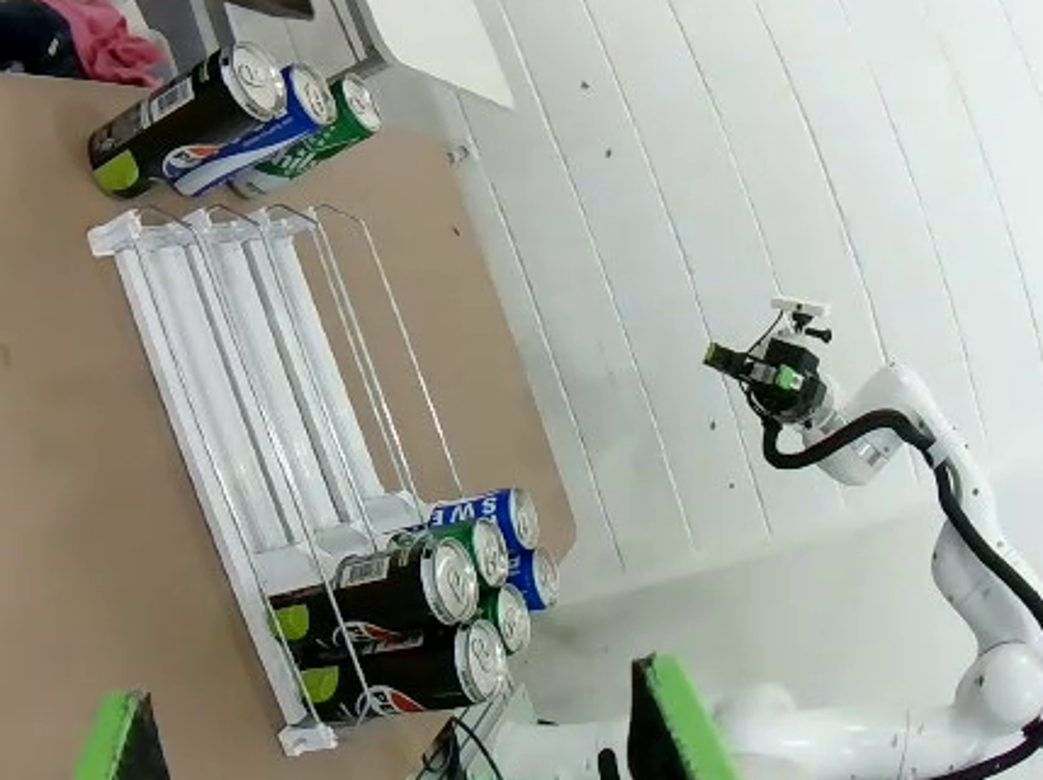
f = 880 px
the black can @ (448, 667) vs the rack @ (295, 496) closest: black can
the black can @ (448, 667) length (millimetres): 133
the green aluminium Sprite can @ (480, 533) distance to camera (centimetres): 60.4
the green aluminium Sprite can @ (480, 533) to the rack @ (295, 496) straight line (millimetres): 146
